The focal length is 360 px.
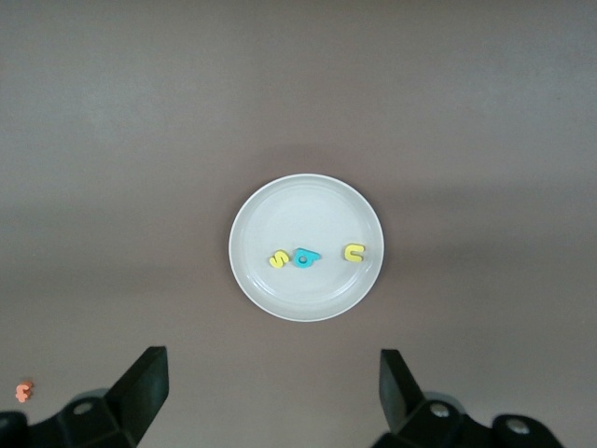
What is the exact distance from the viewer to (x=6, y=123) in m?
0.45

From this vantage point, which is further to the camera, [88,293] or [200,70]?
[88,293]

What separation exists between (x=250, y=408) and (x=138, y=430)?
47.4 cm

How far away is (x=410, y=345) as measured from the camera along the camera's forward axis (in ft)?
1.72

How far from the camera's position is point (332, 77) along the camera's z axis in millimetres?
438

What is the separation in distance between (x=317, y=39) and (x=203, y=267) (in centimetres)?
32.5

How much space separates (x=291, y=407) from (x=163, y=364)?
1.511ft

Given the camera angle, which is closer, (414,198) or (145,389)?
(145,389)

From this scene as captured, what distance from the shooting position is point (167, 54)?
1.415 ft

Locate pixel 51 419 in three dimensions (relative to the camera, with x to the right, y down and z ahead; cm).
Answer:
(-7.2, 5.6, 10.4)

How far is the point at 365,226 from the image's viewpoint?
0.47 meters

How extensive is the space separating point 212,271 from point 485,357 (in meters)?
0.42

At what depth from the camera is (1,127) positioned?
0.45 metres

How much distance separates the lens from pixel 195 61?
0.43 m

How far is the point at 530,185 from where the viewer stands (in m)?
0.47

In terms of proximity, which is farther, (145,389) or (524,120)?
(524,120)

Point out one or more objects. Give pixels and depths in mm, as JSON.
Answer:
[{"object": "beige plate", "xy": [298, 204], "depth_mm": 471}]

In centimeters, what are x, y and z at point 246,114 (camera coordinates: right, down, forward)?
(-6.7, -13.8, 44.8)
